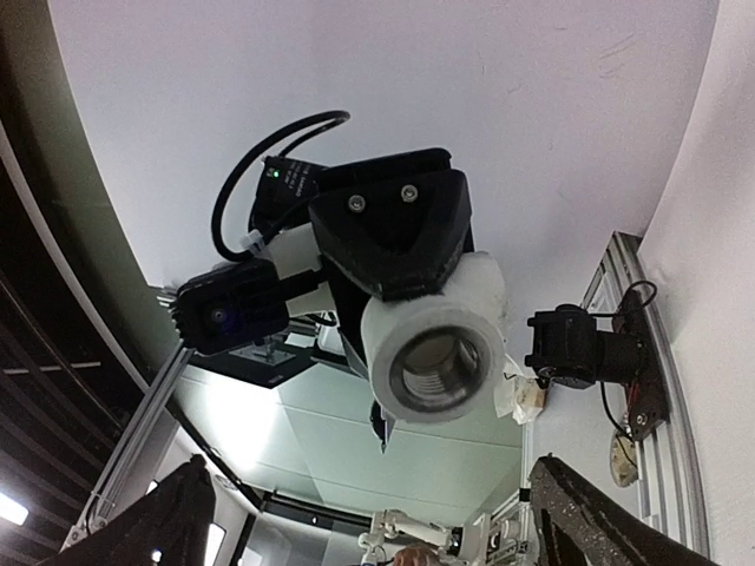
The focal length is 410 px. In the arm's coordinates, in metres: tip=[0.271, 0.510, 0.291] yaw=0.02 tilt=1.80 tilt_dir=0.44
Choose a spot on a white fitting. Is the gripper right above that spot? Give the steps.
White fitting: at (470, 305)
Where the gripper would land: right of the picture
Offset right in the picture ≈ 0.046 m, after correcting for the viewing angle (in raw pixels, the point is left of the landing spot)
Offset up in the picture ≈ -0.021 m
Picture right, in the arm's axes = (cos(yaw), sin(yaw)) = (cos(0.02), sin(0.02)) = (1.000, 0.020)
Picture up, in the arm's axes = (-sin(yaw), cos(yaw)) = (-0.020, 1.000)
Move = offset right * picture right + offset up * picture up = 0.046 * (1.000, 0.020) + (-0.021) * (-0.020, 1.000) = (0.046, -0.020) m
Goal = tip + move = (0.271, 0.510) + (0.046, -0.020) = (0.317, 0.490) m
Distance to move = sqrt(0.046^2 + (-0.020)^2) = 0.050 m
Lined up (within 0.02 m)? 0.050 >= 0.02, so no
